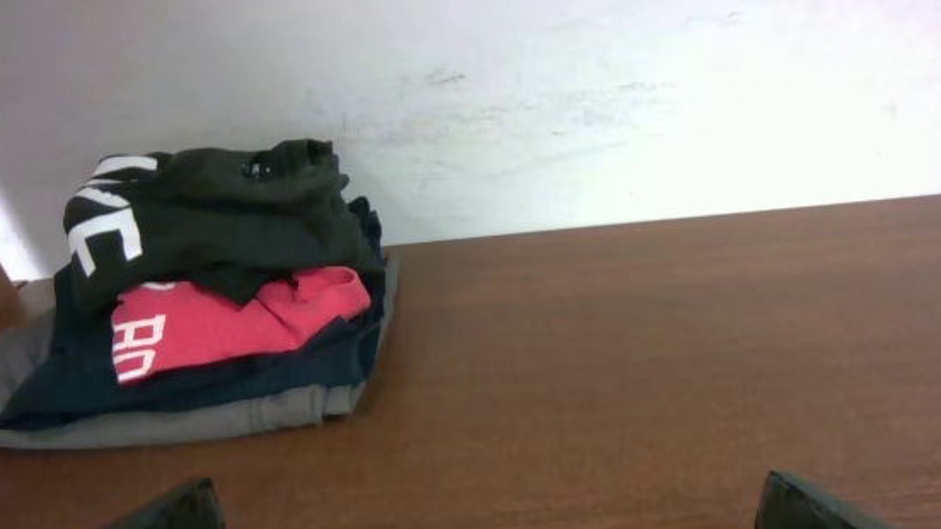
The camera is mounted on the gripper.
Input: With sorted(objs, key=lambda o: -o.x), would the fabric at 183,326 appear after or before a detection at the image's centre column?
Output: After
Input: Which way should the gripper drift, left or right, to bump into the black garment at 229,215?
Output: Left
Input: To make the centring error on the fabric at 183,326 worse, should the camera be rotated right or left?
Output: Right
